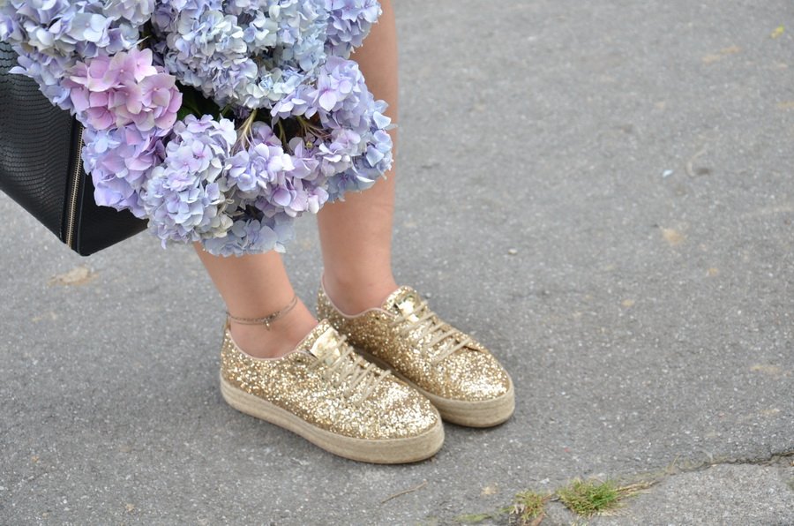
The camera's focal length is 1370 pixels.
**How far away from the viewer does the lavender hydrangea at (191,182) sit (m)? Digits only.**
1.12

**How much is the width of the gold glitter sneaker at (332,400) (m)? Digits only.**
0.11

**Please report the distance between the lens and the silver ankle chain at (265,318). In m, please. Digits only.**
1.43

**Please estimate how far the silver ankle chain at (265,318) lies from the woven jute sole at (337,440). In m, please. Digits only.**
0.15

